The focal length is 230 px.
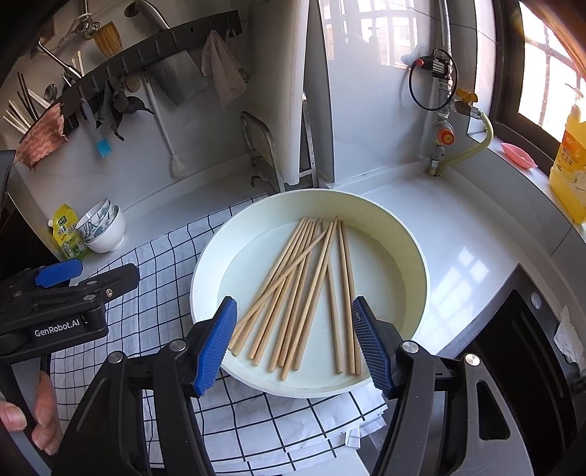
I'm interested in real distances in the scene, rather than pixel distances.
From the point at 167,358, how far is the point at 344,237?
1.004 ft

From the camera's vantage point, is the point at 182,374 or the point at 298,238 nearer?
the point at 182,374

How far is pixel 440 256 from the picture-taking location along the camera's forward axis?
0.33 m

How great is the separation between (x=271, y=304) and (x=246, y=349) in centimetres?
6.7

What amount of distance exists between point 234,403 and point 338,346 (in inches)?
5.98

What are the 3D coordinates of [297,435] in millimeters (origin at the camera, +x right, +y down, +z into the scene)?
(4, 208, 188)

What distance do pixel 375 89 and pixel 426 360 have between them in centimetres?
40.3

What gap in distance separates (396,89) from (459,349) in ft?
1.45

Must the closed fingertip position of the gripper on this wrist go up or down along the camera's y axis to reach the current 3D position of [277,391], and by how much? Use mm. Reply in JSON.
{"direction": "down", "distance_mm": 90}

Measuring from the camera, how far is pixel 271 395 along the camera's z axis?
0.23 m

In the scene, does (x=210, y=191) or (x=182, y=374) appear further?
(x=210, y=191)

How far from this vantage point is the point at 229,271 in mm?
331

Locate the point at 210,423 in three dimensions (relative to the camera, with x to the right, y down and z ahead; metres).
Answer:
(-0.106, 0.221, 0.207)

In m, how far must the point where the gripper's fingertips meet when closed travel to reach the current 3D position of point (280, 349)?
0.14

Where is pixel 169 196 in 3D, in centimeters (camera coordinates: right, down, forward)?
(-33.8, -14.4, 53.1)

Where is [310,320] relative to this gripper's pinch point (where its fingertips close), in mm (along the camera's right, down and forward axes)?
(18, 49, 132)

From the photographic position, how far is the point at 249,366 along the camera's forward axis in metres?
0.24

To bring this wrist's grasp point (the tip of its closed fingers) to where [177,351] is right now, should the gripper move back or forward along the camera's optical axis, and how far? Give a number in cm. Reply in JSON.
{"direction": "back", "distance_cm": 6.1}

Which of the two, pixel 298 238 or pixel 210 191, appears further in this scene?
pixel 210 191

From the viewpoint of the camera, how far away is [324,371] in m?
0.23

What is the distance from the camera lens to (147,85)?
314 mm

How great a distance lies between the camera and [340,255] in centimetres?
31.9

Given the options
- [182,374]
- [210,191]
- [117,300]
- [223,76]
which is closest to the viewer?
[182,374]

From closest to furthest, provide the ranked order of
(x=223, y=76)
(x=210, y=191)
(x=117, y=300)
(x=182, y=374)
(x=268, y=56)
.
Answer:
(x=182, y=374)
(x=268, y=56)
(x=223, y=76)
(x=117, y=300)
(x=210, y=191)

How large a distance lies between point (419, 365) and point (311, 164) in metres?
0.39

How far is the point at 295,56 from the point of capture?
0.712 feet

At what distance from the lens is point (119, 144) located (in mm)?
378
